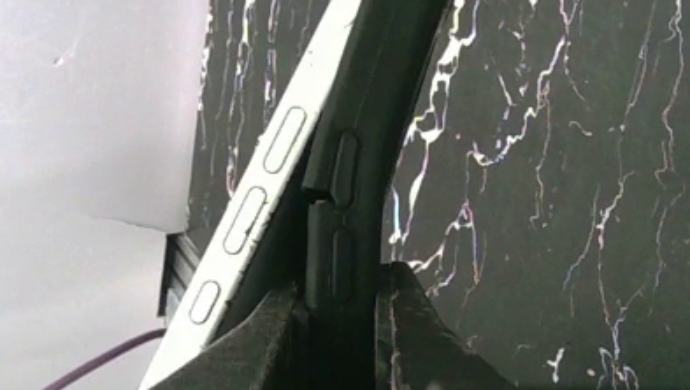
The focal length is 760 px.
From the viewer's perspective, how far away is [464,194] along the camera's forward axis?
15.03 inches

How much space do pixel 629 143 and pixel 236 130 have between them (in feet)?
1.37

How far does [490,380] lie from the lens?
8.2 centimetres

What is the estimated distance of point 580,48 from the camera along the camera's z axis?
0.31m

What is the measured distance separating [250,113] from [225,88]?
6.2 cm

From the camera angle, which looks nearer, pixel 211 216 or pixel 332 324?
pixel 332 324

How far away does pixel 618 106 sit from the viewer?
0.969 feet

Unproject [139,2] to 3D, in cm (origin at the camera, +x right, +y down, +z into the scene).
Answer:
(-19.0, -17.9, 71.6)

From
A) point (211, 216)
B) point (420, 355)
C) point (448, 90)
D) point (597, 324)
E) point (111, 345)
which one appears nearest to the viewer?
point (420, 355)

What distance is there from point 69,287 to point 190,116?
0.21 m

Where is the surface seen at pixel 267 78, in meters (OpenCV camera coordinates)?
(-0.059, -0.091, 0.595)

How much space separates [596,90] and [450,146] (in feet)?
0.33

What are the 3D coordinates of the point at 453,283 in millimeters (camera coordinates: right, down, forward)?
(56, 45, 390)

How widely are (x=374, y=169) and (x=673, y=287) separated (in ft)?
0.65

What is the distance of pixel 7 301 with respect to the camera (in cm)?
74.3

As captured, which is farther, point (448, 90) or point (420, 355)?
point (448, 90)

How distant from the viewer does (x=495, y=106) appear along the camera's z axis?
1.182ft

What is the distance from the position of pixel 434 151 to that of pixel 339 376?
0.974 feet

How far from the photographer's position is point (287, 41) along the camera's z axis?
56.6cm

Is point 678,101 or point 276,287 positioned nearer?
point 276,287

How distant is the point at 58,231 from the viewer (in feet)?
2.44

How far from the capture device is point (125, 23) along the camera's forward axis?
71.6 centimetres

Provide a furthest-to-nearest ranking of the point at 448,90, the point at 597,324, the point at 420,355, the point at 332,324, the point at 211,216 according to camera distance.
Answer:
the point at 211,216
the point at 448,90
the point at 597,324
the point at 332,324
the point at 420,355
